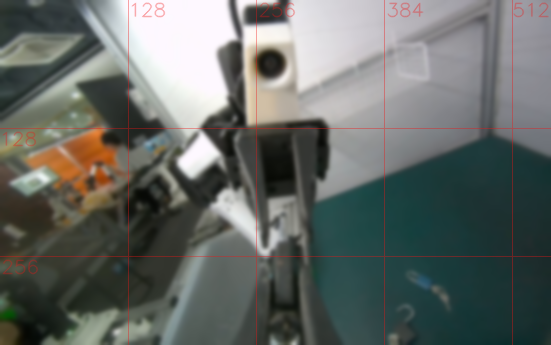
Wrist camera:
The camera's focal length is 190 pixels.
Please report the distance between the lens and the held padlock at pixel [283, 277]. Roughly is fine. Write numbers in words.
Three inches
